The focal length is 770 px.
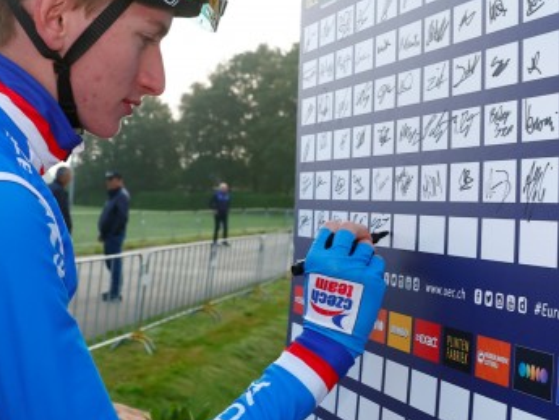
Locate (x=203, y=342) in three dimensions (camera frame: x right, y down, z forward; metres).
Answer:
(-0.83, 1.49, 8.95)

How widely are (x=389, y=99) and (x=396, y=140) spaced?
161mm

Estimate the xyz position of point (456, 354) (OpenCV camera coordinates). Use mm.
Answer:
(502, 407, 2150)

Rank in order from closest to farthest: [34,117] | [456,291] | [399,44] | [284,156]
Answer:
[34,117] → [456,291] → [399,44] → [284,156]

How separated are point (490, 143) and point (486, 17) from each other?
1.17ft

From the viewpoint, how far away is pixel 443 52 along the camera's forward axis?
7.41 feet

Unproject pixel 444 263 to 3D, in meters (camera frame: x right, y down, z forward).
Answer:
(0.48, 0.16, 2.20)

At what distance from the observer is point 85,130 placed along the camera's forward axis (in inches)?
73.0

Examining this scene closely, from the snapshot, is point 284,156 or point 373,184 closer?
point 373,184

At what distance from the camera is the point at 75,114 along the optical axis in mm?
1751

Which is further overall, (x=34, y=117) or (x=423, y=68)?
(x=423, y=68)

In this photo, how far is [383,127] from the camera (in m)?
2.62

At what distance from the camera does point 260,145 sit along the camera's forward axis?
68.3 meters

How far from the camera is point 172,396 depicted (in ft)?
22.5

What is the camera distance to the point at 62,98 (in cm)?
172

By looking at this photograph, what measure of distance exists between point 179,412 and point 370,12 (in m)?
2.75

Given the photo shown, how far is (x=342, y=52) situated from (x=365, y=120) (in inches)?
13.9

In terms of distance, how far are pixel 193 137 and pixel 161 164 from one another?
4753 millimetres

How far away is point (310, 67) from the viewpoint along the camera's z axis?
3.30m

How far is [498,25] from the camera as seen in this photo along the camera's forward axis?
1.99m

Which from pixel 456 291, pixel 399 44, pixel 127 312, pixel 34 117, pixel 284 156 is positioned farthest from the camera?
pixel 284 156

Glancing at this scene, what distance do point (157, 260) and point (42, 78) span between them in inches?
346
